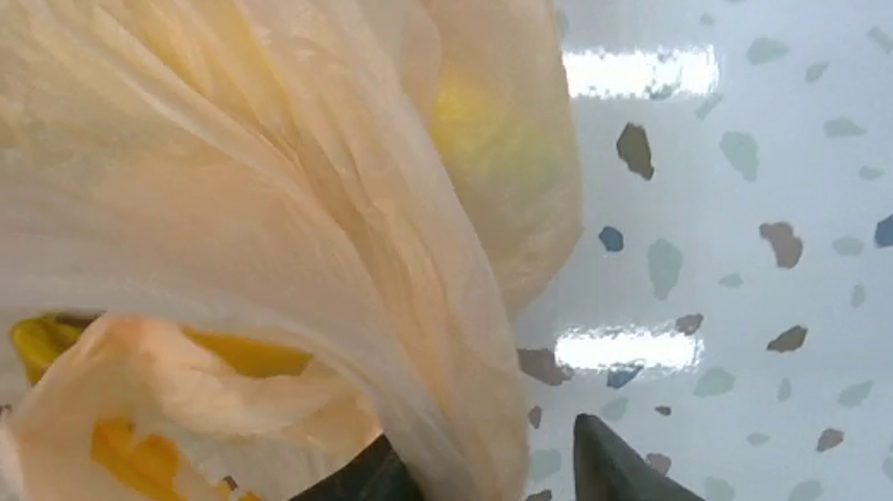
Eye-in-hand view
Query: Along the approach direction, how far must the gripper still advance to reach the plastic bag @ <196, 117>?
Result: 6.2 centimetres
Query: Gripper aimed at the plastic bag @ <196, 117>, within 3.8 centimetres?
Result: no
